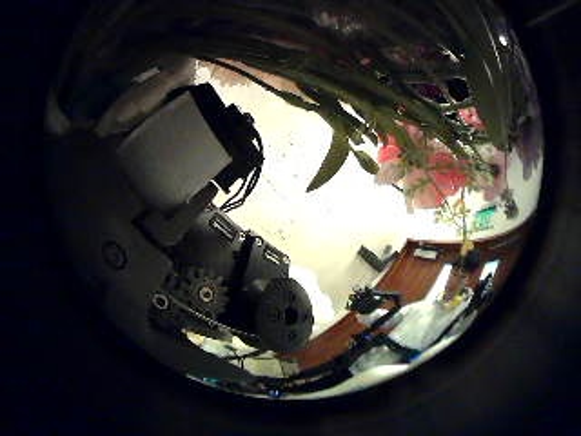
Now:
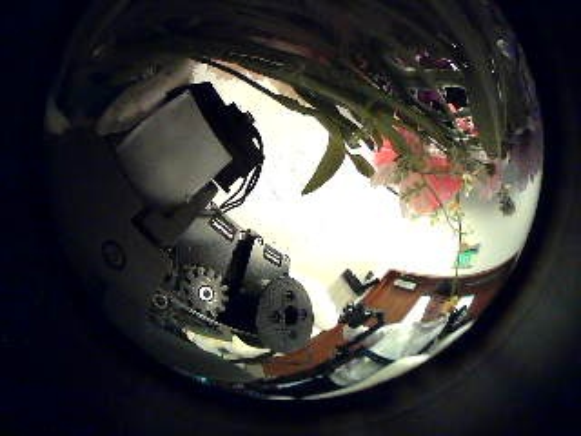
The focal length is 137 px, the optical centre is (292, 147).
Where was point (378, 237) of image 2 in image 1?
[389, 208]
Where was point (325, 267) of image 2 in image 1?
[338, 249]
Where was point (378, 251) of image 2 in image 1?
[392, 223]
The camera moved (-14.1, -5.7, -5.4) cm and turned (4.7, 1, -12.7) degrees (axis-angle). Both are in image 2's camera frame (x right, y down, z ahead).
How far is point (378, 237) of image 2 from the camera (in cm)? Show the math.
Same point in image 1: (389, 208)
Lens distortion: too large to triangulate
Depth by eye ≈ 126.2 cm
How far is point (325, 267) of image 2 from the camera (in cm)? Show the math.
Same point in image 1: (338, 249)
Lens distortion: too large to triangulate
Depth by eye ≈ 102.6 cm
